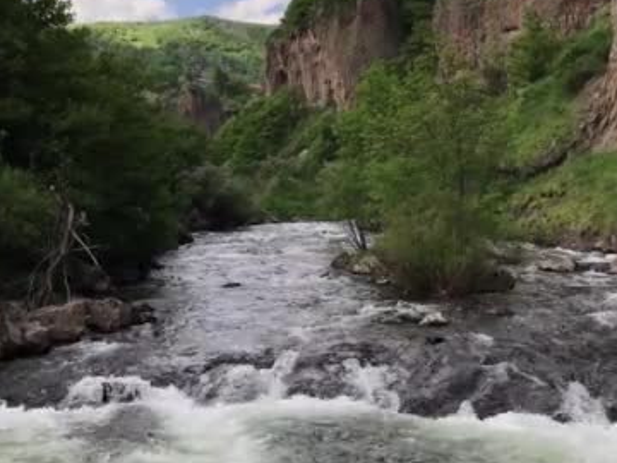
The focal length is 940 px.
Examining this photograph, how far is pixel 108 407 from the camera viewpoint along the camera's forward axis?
17.3 metres

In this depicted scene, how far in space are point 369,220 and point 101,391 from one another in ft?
50.7

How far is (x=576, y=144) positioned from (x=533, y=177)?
2.54 m

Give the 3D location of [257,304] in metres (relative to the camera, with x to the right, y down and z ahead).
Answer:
(-1.39, 2.00, 26.04)

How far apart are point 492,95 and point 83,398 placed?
161 ft

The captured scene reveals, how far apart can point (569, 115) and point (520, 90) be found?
26.6 feet

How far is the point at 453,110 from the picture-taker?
28152 millimetres

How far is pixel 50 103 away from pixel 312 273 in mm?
10503

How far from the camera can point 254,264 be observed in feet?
119

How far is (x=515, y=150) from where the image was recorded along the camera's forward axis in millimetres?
47321

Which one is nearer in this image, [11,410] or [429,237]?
[11,410]

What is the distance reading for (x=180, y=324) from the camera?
77.3ft

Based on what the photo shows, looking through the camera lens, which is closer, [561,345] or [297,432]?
[297,432]

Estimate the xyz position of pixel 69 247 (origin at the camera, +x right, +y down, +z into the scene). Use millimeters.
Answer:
(-6523, 443, 25813)

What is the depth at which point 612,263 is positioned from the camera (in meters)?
29.5

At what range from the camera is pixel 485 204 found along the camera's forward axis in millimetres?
26813

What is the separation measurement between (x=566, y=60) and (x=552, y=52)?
11.9 feet

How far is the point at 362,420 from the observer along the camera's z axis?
15959mm

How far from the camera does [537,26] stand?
57.3 meters

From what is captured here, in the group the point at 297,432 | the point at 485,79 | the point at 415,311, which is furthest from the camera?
the point at 485,79

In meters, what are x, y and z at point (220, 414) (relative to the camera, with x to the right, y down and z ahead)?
(-1.55, 3.20, 16.64)

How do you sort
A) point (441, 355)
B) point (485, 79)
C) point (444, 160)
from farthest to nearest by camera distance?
point (485, 79), point (444, 160), point (441, 355)
